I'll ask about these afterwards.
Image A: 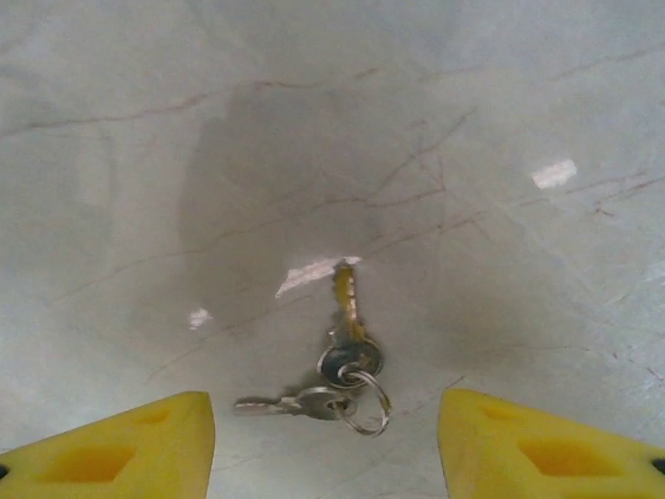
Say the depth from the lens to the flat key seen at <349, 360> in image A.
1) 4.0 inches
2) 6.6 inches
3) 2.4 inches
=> 1) 4.0 inches
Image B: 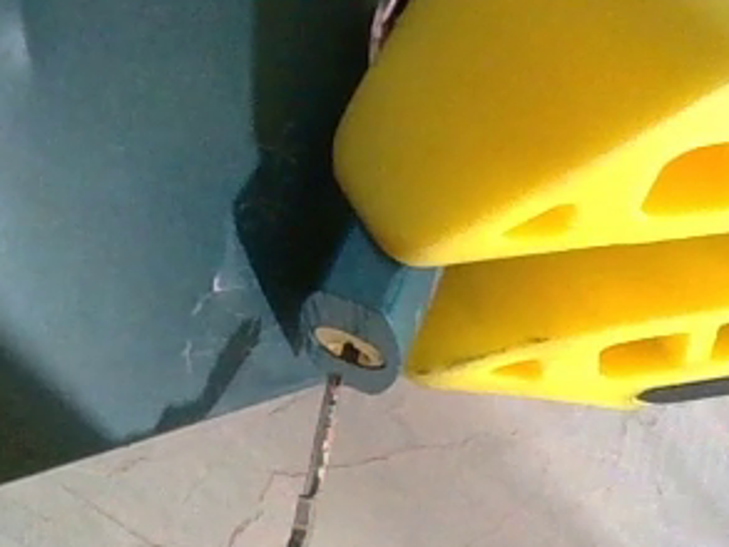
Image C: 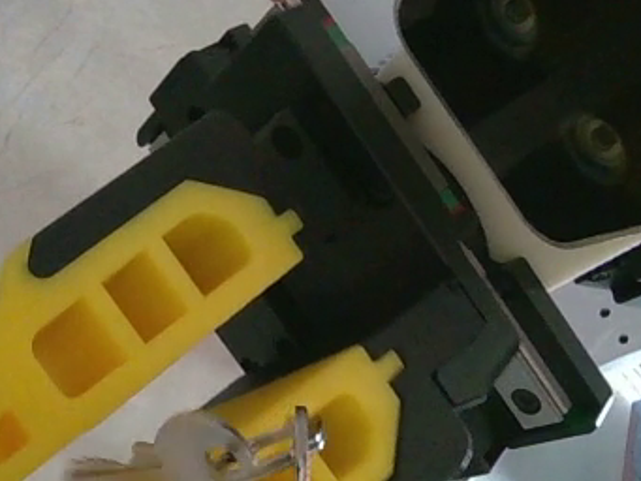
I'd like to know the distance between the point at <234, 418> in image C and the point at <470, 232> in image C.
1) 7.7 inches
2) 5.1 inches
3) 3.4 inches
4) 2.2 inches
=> 4) 2.2 inches
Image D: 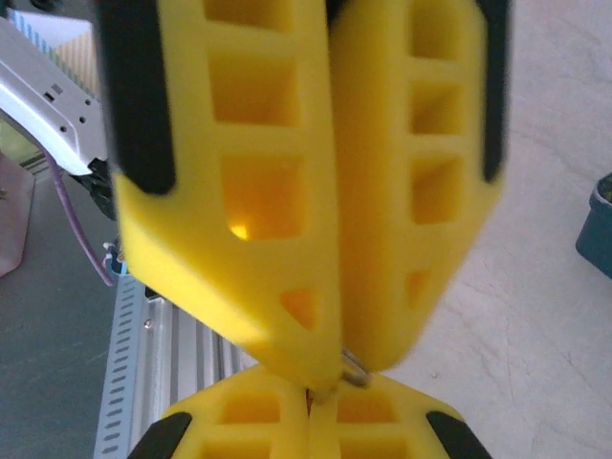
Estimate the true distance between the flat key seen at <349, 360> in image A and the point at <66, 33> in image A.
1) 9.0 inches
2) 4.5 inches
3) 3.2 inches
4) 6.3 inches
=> 3) 3.2 inches
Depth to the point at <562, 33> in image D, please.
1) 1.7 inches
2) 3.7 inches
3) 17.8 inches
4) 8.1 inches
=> 3) 17.8 inches
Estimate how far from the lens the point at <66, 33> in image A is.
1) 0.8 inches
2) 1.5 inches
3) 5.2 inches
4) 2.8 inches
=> 4) 2.8 inches
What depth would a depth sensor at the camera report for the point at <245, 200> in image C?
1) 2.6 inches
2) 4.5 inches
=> 2) 4.5 inches
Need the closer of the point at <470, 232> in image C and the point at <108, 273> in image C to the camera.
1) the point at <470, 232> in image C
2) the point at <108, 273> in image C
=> 2) the point at <108, 273> in image C
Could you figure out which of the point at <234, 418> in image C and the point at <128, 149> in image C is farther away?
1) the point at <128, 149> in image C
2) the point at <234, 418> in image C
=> 1) the point at <128, 149> in image C
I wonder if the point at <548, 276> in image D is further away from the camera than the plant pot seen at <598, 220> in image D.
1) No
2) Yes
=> 2) Yes
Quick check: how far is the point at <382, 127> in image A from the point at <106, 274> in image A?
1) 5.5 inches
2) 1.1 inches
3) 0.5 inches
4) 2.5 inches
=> 4) 2.5 inches
